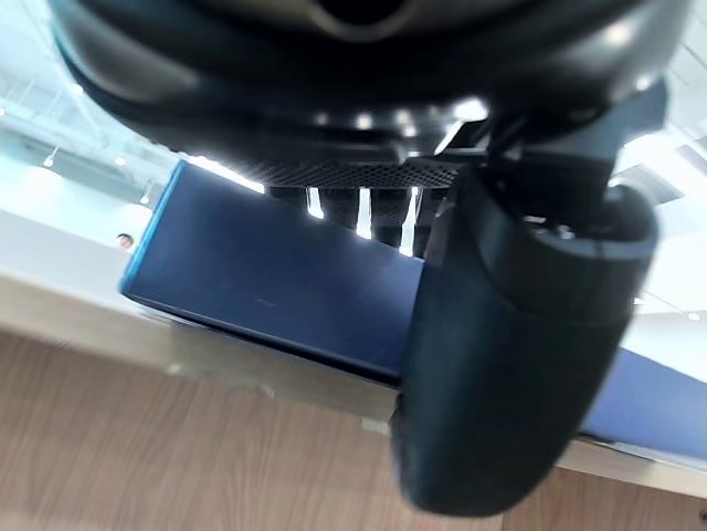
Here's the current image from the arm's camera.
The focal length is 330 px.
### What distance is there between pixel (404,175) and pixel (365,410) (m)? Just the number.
0.060

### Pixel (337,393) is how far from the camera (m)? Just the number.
0.084

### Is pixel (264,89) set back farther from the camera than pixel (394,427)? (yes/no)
No.

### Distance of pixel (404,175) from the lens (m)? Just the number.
0.067

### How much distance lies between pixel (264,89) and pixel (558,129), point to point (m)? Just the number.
0.042

